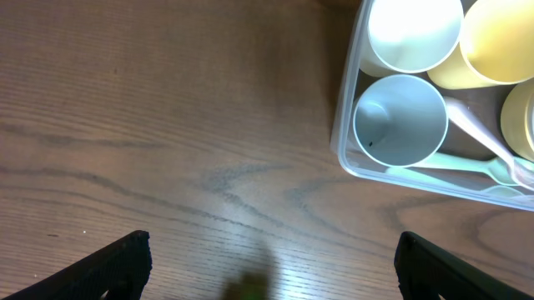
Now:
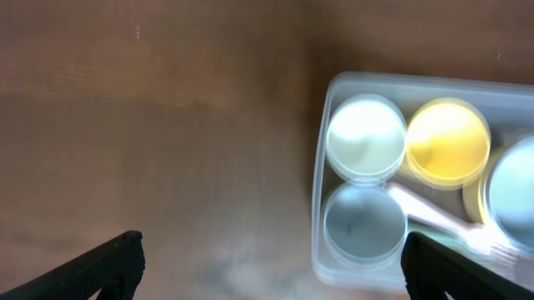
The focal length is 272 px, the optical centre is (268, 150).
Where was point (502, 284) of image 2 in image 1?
on the gripper
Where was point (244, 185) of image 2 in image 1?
[260, 89]
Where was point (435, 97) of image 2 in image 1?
out of view
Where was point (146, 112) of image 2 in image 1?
out of view
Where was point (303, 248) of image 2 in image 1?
[318, 162]
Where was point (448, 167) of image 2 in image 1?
[499, 72]
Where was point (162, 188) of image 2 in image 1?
[169, 87]
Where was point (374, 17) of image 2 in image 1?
out of view
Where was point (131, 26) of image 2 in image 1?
out of view
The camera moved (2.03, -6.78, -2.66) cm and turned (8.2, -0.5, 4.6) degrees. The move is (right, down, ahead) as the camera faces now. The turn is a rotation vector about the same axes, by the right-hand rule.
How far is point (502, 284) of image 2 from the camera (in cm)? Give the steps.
Match in image 1: it moves with the camera, so can't triangulate
Depth ≈ 6.0 cm
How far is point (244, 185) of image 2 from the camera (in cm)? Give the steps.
Match in image 1: (260, 89)
Lens distortion: small
Without the rotation = (260, 89) rotated by (-8.2, 0.5, -4.6) degrees = (259, 130)
Disparity in y = 130 - 185 = -55 px
Pixels from centre = 130 - 150 = -20 px
Depth = (focal length · move down - pixels from centre · move ahead) / disparity = (272 · (-6.78) - (-20) · (-2.66)) / (-55) = (-1844.16 - 53.2) / (-55) = -1897.36 / (-55) = 34.5 cm
